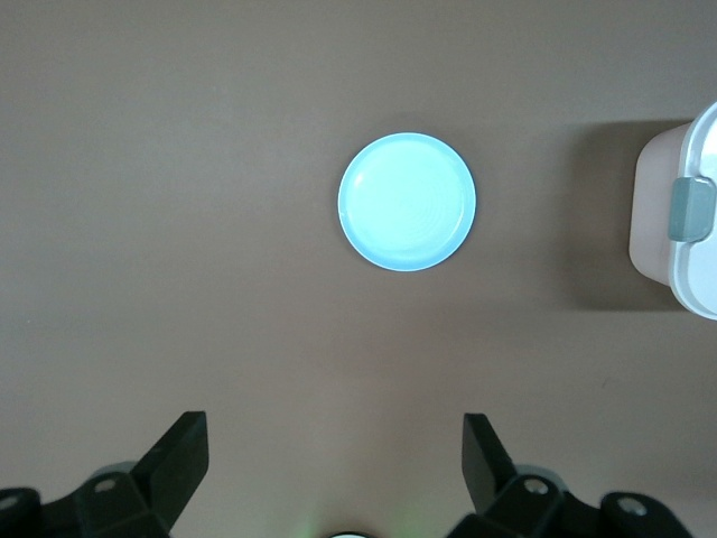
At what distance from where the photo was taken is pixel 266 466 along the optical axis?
27.27 inches

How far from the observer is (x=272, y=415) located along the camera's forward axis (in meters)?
0.676

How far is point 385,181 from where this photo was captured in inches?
23.46

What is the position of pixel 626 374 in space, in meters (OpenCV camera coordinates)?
(0.389, 0.149, 0.633)

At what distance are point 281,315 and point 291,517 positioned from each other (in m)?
0.342

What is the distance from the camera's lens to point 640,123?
0.572 m

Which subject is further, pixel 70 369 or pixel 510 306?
pixel 70 369

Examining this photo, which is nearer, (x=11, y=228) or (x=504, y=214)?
(x=504, y=214)

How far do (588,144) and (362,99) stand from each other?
31.1 centimetres

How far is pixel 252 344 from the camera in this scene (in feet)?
2.157

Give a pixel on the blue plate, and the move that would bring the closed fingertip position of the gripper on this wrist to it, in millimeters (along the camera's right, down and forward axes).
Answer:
(370, 241), offset (22, -108, 449)

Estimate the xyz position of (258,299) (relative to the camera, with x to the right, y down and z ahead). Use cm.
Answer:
(-15.4, 3.9, 64.4)

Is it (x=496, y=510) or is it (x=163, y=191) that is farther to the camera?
(x=163, y=191)

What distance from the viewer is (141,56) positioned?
593 mm

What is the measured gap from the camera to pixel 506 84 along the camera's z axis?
1.880 ft

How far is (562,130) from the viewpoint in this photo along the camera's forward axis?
1.900ft

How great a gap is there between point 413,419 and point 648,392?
348 millimetres

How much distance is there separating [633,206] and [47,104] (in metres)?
0.824
